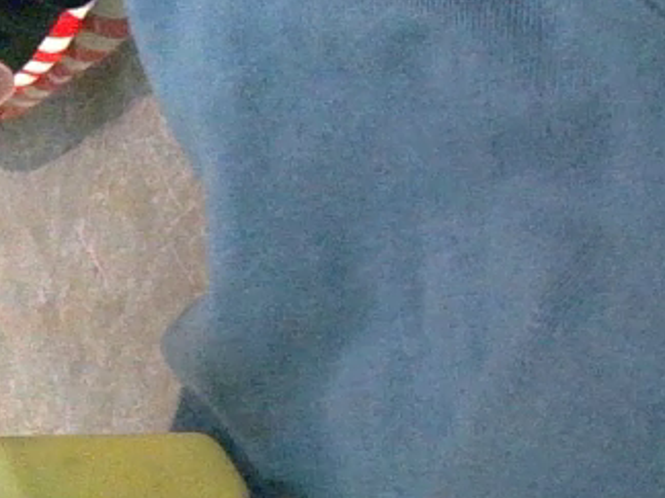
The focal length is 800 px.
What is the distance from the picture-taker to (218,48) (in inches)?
5.28

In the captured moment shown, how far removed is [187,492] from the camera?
0.130 m

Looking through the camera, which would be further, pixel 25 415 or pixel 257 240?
pixel 25 415

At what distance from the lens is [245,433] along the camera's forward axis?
0.500 feet

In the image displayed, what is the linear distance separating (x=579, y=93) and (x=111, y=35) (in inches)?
6.28

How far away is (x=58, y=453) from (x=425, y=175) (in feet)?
0.218

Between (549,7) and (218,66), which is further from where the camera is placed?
(218,66)

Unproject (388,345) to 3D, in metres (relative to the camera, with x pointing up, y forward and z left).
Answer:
(-0.016, 0.132, -0.010)

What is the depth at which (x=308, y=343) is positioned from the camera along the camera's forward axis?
14.1 centimetres

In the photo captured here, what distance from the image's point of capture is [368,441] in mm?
138

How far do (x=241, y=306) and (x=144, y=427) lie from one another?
12.1 cm

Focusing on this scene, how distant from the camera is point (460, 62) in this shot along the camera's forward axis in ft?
0.365

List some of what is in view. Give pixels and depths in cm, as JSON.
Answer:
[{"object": "shirt", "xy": [645, 181], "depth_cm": 9.0}]

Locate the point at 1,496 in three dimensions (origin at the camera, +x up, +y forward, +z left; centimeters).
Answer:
(-3.3, 11.3, 4.3)

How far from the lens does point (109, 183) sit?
23.1 centimetres

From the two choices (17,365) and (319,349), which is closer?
(319,349)

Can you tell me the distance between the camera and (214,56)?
13.5 cm

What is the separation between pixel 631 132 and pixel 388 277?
0.050 meters
